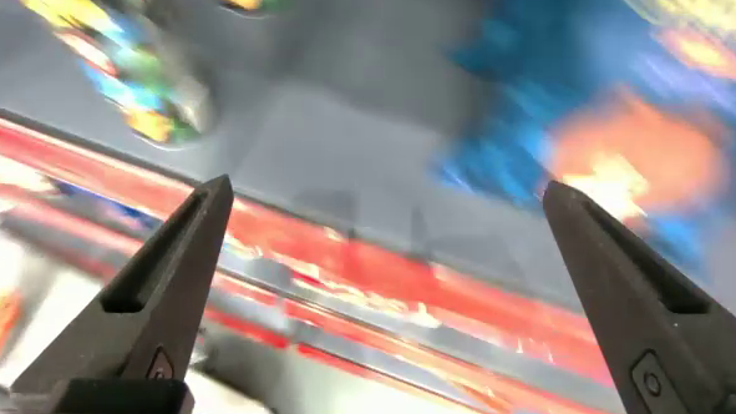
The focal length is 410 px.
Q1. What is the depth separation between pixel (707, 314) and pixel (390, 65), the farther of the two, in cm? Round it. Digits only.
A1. 31

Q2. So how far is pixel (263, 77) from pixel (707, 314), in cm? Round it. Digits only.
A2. 36

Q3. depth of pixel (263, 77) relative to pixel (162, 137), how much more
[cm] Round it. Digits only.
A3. 5

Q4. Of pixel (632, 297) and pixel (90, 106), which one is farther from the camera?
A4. pixel (90, 106)

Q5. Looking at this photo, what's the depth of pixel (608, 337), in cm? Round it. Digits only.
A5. 9

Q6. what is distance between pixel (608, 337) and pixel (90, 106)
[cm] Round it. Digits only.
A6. 39

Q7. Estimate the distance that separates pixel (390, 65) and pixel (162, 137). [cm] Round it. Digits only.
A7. 21

